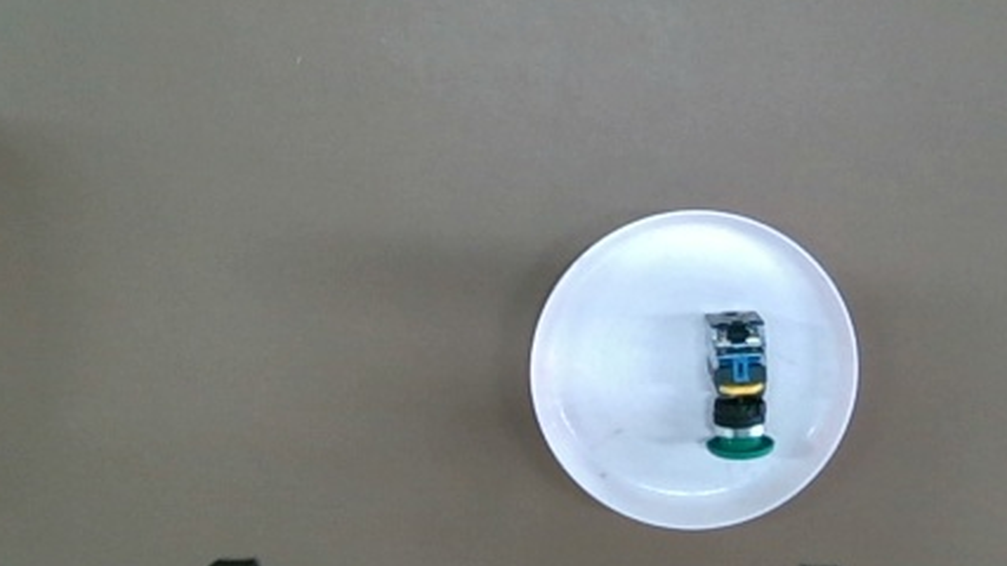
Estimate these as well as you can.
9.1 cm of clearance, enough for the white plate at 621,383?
nope
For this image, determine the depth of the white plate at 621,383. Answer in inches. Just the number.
21.0
